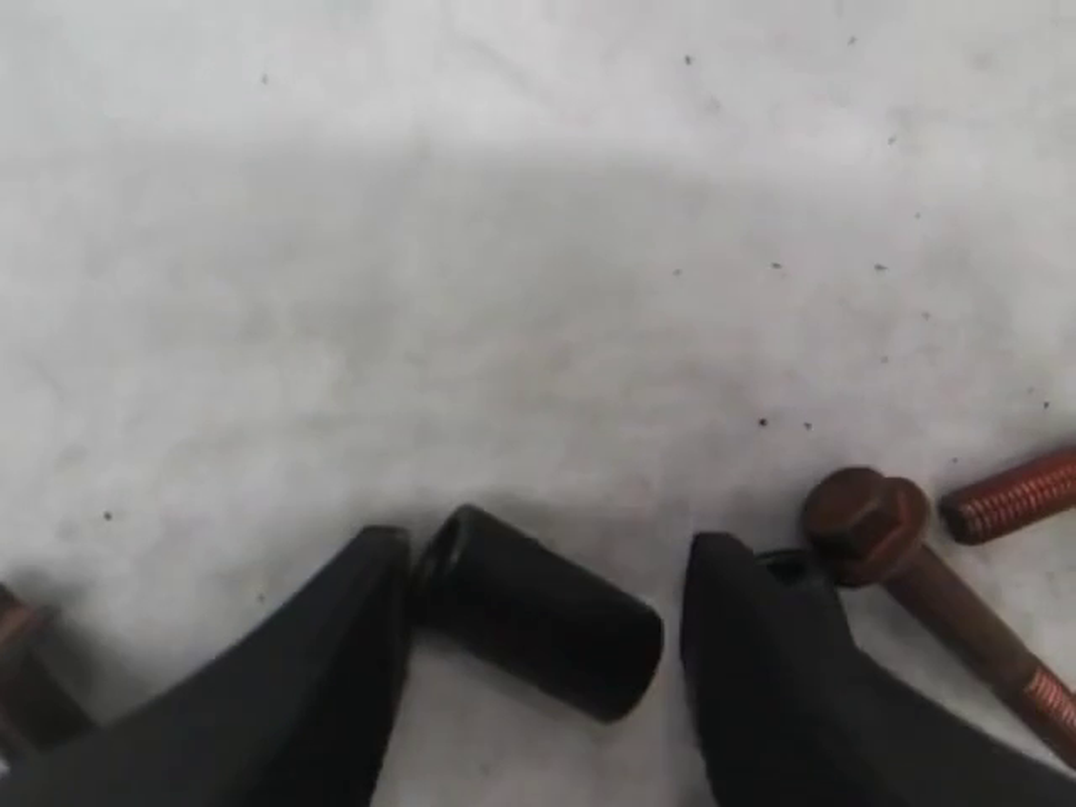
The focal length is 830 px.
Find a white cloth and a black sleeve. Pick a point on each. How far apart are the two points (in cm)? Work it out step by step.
White cloth: pixel (503, 254), depth ≈ 12.2 cm
Black sleeve: pixel (538, 614), depth ≈ 11.0 cm
Difference across the image ≈ 5.0 cm
Depth difference = 12.2 − 11.0 = 1.2 cm
Distance = √(difference across the image² + depth difference²) = √(5.0² + 1.2²) = 5.1 cm
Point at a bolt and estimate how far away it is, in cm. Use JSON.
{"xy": [868, 525], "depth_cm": 12.2}
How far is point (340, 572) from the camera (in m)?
0.099
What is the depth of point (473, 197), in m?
0.121
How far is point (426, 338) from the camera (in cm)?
11.9
